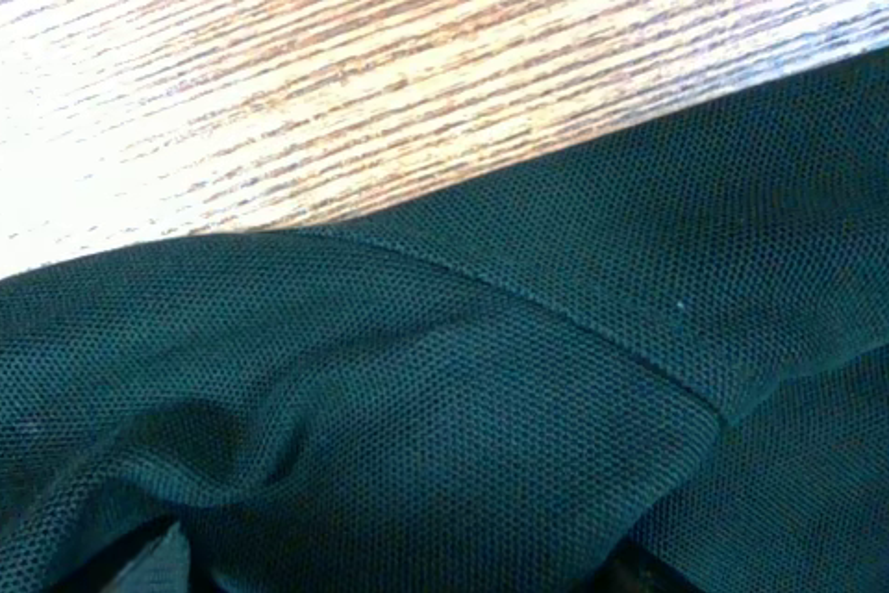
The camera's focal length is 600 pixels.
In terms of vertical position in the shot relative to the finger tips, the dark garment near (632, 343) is further up.
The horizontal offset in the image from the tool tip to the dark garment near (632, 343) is 3.3 centimetres right.
